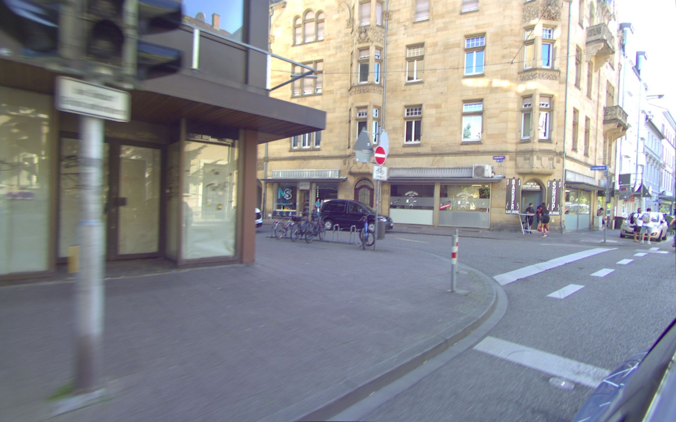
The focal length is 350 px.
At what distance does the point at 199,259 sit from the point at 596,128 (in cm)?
2893

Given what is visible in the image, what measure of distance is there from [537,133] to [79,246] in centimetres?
2127

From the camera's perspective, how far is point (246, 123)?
7.12 m

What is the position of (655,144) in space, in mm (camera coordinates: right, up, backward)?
(40603, 7673, -44083)

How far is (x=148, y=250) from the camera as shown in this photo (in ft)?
23.2

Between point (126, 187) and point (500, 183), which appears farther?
point (500, 183)

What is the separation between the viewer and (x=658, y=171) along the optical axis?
151 ft

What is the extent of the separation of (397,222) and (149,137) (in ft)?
59.0

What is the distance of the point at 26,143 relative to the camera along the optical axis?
5.15 meters

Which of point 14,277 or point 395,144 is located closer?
point 14,277

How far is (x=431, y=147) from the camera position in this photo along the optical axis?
22.1 m

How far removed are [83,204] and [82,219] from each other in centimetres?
27

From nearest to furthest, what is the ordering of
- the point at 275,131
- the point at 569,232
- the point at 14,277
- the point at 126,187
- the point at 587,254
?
the point at 14,277 → the point at 126,187 → the point at 275,131 → the point at 587,254 → the point at 569,232

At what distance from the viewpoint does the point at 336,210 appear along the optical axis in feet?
65.8

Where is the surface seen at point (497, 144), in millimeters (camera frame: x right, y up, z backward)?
(9609, 3542, -20461)

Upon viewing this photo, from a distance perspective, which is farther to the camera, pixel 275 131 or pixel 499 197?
pixel 499 197

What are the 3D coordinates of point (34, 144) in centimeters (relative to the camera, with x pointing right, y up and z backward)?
(-445, 90, -521)

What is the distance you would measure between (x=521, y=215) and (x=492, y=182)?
2417 mm

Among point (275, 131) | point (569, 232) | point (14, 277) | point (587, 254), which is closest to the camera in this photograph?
point (14, 277)

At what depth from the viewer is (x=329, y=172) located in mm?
25011

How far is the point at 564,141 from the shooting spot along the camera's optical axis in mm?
20653

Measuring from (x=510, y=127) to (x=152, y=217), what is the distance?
19595mm

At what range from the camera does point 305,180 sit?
25.9 metres
